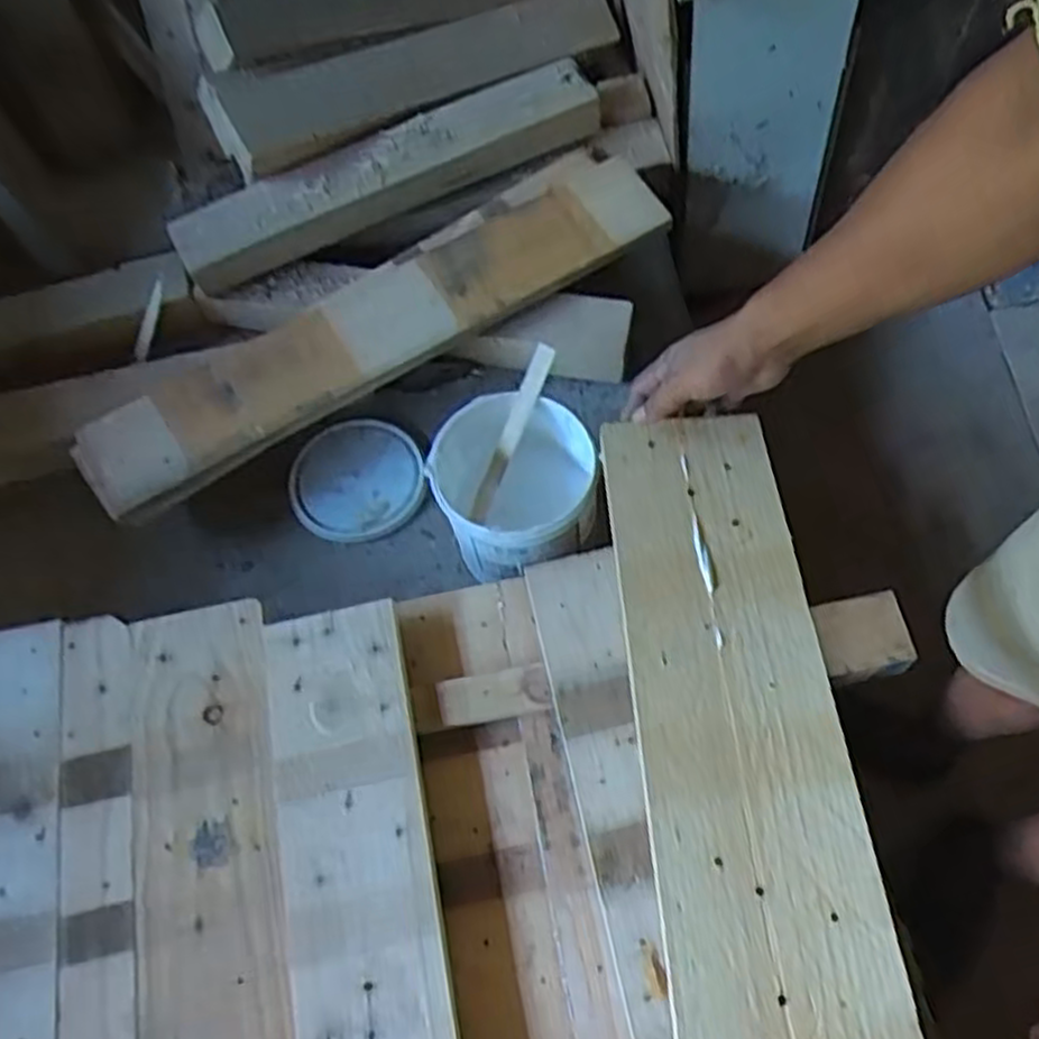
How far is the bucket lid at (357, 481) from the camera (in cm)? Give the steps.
Edges: (288, 482), (426, 482)
Actual size: about 18.2 cm
Apparent size = 426 - 288 = 138 px
Focal length: about 850 px
Depth = focal length * actual size / apparent size = 850 * 18.2 / 138 = 112.1 cm
